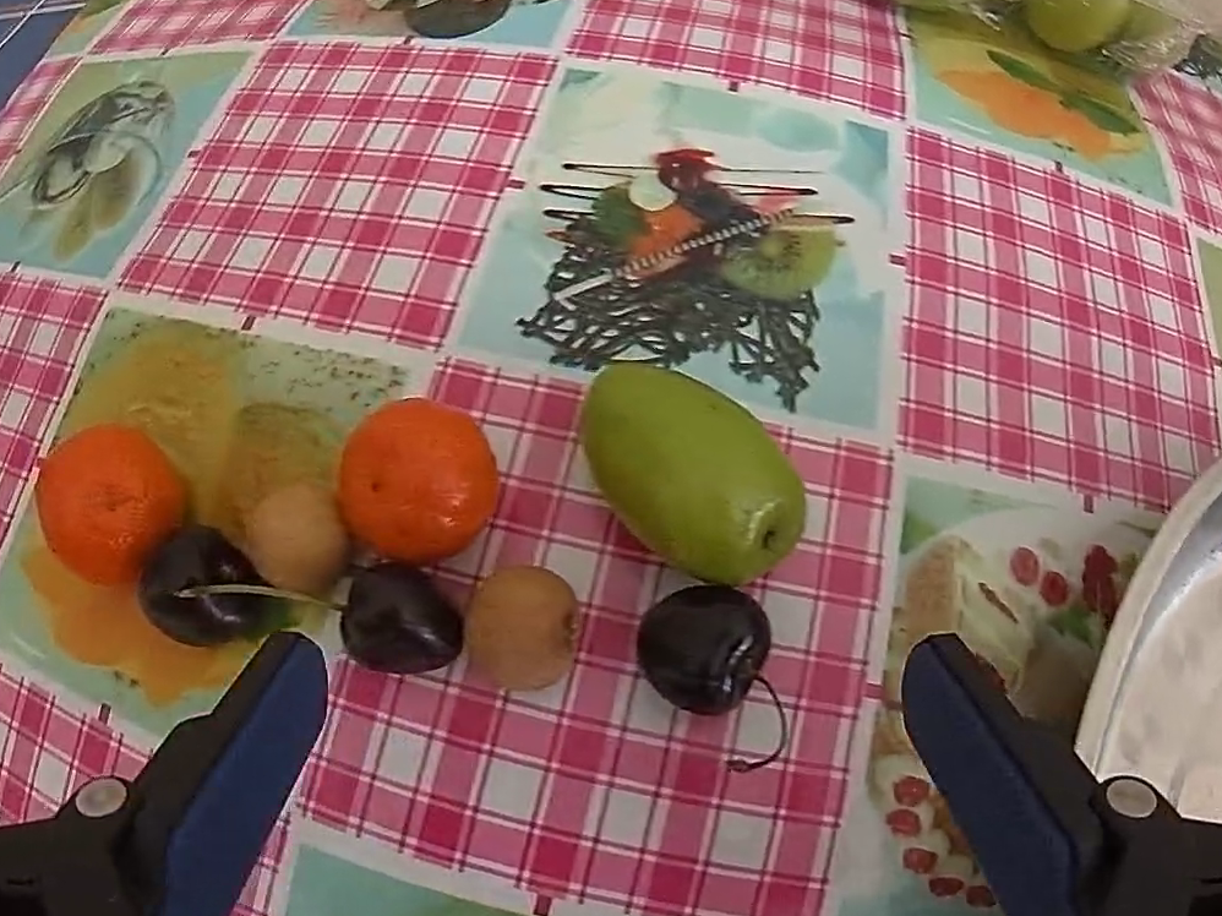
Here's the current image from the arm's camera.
> If the orange located at (419, 468) were turned to face away from the green fruit located at (698, 479), which way would it face in the image, right or left?
[1] left
[2] right
1
> To drag the orange located at (419, 468) away from the green fruit located at (698, 479), should I pull it leftward in the picture?
[1] yes
[2] no
1
